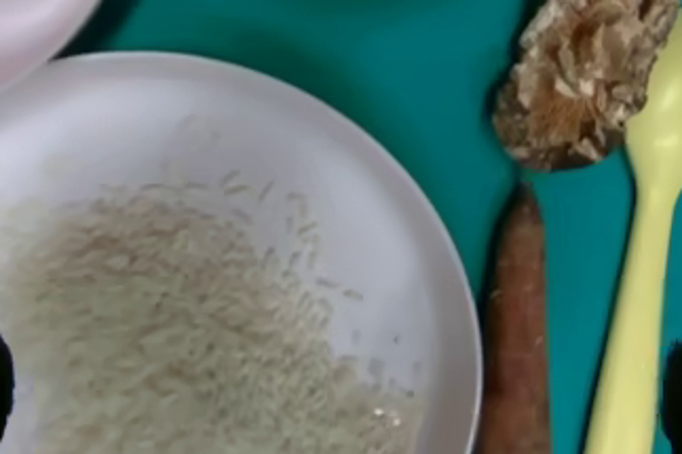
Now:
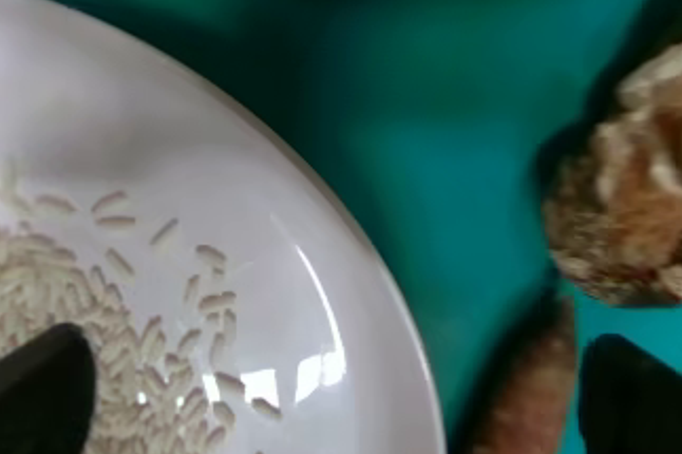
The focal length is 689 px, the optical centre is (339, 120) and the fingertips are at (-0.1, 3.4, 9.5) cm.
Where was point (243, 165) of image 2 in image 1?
[310, 134]
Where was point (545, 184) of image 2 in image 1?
[490, 106]
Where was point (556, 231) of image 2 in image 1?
[502, 132]
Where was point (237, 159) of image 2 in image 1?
[306, 131]
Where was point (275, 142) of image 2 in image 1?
[332, 114]
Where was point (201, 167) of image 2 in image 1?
[284, 142]
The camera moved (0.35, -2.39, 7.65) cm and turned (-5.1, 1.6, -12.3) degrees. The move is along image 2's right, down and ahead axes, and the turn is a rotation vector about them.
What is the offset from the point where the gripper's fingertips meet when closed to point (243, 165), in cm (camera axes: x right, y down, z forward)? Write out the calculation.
In image 1: (310, 134)
Lens distortion: small
With the camera's turn undone = (310, 134) rotated by (5.1, -1.6, 12.3) degrees = (295, 64)
Disparity in y = 64 − 165 = -101 px
Pixels from centre = 64 − 120 = -56 px
Depth = (focal length × move down − pixels from centre × move ahead) ÷ disparity = (689 × (-2.39) − (-56) × 7.65) ÷ (-101) = (-1646.71 − (-428.4)) ÷ (-101) = -1218.31 ÷ (-101) = 12.1 cm
Right of the camera = (x − centre x) × depth ÷ focal length = (243 − 339) × 12.1 ÷ 689 = -1.7 cm
Down from the camera = (y − centre y) × depth ÷ focal length = (165 − 120) × 12.1 ÷ 689 = 0.8 cm
From the fingertips = (right, down, depth) − fingertips = (-1.7, 0.8, 12.1) − (-0.1, 3.4, 9.5) = (-1.6, -2.6, 2.6) cm
If I closed now, would that point be between the fingertips? no
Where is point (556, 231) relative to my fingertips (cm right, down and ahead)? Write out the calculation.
In image 1: (502, 132)
Lens distortion: small
With the camera's turn undone = (502, 132) rotated by (5.1, -1.6, 12.3) degrees = (482, 103)
Disparity in y = 103 − 231 = -128 px
Pixels from centre = 103 − 120 = -17 px
Depth = (focal length × move down − pixels from centre × move ahead) ÷ disparity = (689 × (-2.39) − (-17) × 7.65) ÷ (-128) = (-1646.71 − (-130.05)) ÷ (-128) = -1516.66 ÷ (-128) = 11.8 cm
Right of the camera = (x − centre x) × depth ÷ focal length = (556 − 339) × 11.8 ÷ 689 = 3.7 cm
Down from the camera = (y − centre y) × depth ÷ focal length = (231 − 120) × 11.8 ÷ 689 = 1.9 cm
From the fingertips = (right, down, depth) − fingertips = (3.7, 1.9, 11.8) − (-0.1, 3.4, 9.5) = (3.8, -1.5, 2.3) cm
If I closed now, would that point be between the fingertips? no
